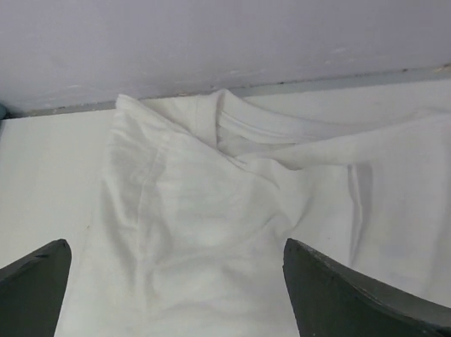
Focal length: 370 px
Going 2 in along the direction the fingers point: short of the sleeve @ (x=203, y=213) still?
yes
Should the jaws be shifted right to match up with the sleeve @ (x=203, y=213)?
yes
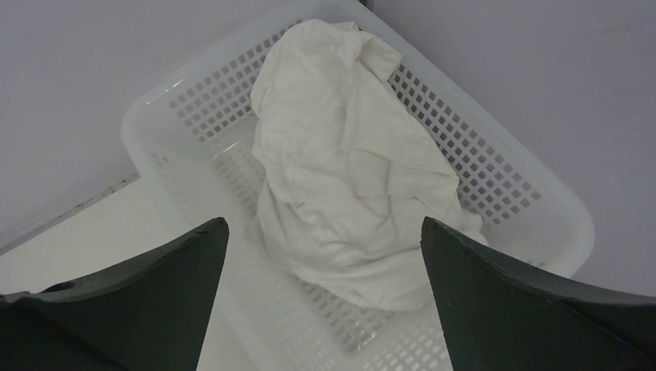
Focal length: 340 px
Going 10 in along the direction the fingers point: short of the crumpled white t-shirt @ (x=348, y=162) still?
no
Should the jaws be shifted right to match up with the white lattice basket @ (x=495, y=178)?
yes
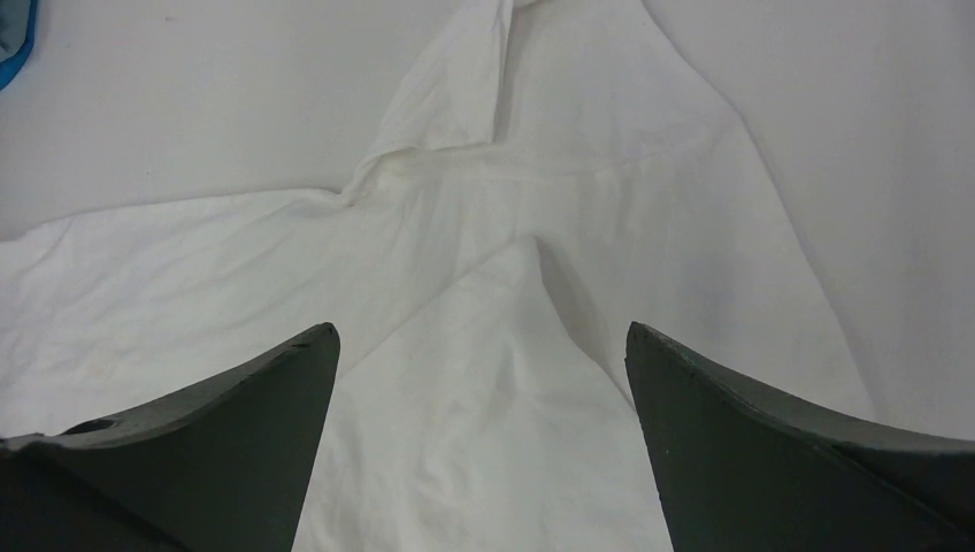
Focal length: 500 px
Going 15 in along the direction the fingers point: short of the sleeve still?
no
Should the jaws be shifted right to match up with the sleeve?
no
